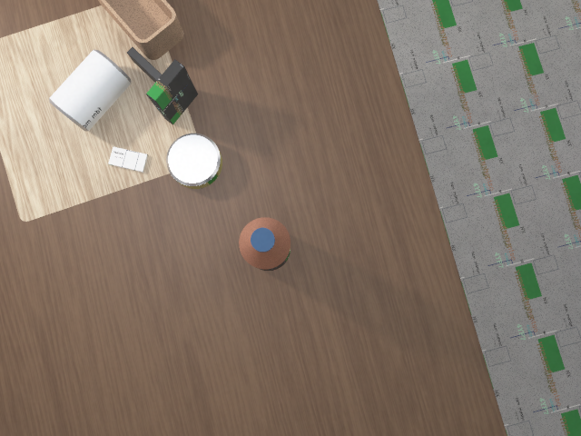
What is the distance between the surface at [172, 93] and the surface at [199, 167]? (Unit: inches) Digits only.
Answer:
4.7
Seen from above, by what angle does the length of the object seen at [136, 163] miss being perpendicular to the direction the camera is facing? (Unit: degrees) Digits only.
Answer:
13
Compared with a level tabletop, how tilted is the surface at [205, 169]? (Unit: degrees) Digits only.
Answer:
0
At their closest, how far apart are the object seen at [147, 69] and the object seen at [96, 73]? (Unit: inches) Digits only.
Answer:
1.0
